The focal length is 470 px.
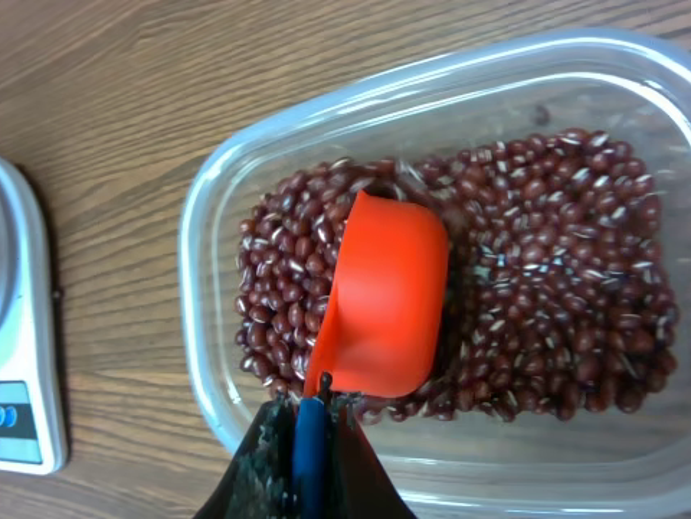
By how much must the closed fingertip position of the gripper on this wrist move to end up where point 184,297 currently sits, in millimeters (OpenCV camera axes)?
(-50, -21, 63)

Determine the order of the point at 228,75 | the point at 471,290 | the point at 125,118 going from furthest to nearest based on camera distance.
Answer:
the point at 125,118 → the point at 228,75 → the point at 471,290

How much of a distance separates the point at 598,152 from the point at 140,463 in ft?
0.911

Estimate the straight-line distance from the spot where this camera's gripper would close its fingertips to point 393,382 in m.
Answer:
0.043

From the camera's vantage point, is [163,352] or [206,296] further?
[163,352]

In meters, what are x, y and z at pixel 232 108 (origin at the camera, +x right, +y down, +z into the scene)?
(-0.060, -0.080, 0.244)

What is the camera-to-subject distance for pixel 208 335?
15.9 cm

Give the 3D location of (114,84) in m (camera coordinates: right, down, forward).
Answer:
(-0.145, -0.110, 0.283)

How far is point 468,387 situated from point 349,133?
0.090 meters

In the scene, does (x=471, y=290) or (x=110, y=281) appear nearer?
(x=471, y=290)

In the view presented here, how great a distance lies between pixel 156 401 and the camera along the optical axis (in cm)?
26.3

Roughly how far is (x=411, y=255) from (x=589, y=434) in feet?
0.338

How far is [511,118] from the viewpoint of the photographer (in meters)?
0.148

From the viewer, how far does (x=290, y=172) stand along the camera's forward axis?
0.163 m

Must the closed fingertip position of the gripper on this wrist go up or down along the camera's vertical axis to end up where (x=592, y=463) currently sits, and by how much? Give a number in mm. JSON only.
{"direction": "down", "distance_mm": 38}

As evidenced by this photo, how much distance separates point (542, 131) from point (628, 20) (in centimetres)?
6.3

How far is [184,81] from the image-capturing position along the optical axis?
0.259 meters

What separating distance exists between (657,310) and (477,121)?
75 millimetres

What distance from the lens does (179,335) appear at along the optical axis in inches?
10.10

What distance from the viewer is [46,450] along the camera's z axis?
11.07 inches

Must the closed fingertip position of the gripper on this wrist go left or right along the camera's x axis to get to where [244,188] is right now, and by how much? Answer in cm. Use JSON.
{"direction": "left", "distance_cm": 3.0}

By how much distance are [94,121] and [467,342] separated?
10.59 inches

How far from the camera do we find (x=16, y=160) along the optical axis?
328 mm

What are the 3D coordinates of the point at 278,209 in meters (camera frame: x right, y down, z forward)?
(-0.024, -0.018, 0.164)

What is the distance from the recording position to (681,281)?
6.33 inches

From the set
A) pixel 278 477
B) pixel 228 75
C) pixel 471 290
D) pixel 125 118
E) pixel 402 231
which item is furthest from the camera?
pixel 125 118

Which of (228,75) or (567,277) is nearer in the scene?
(567,277)
